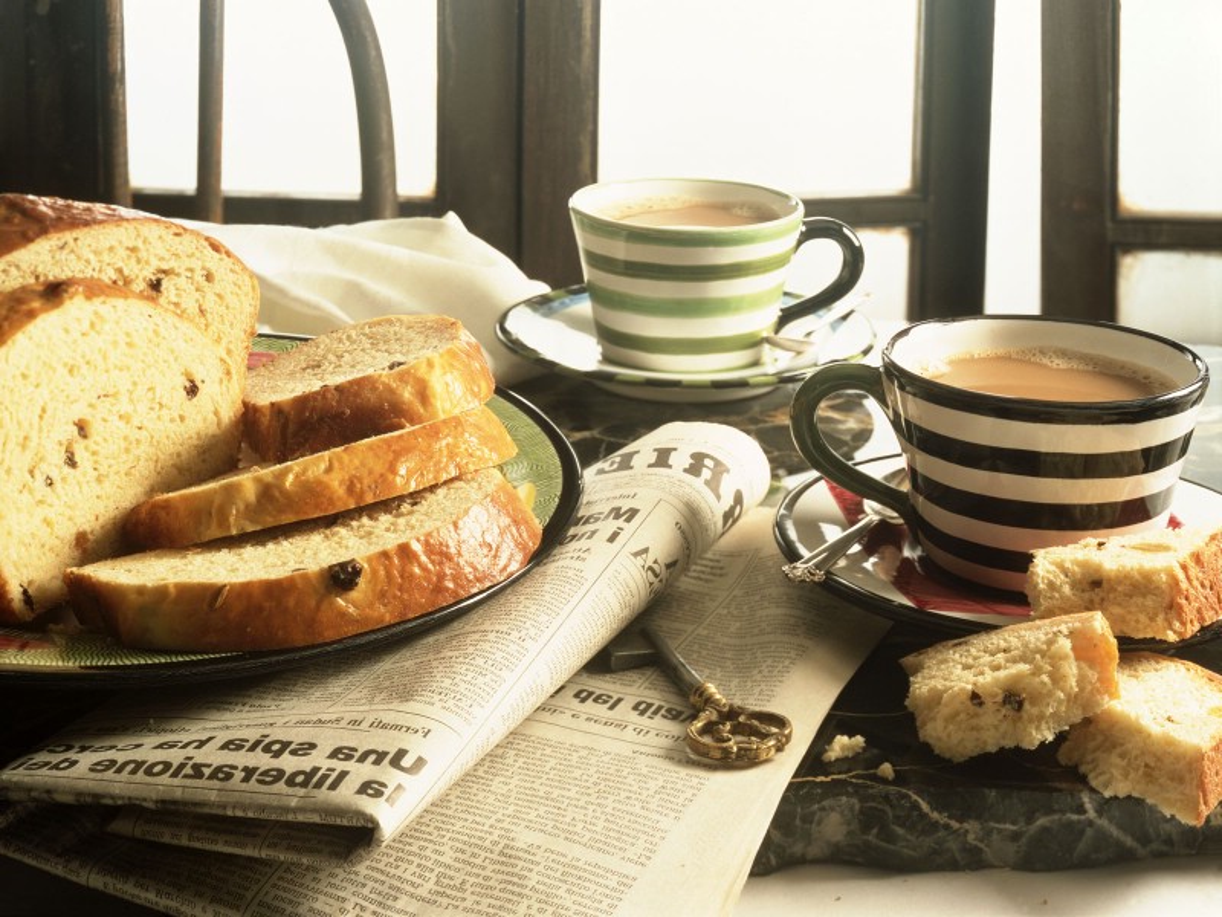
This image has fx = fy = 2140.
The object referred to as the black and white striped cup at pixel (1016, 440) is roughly 12 centimeters long.
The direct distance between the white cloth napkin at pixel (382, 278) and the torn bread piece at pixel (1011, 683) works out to 47 centimeters.
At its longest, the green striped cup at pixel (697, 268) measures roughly 11 centimeters.
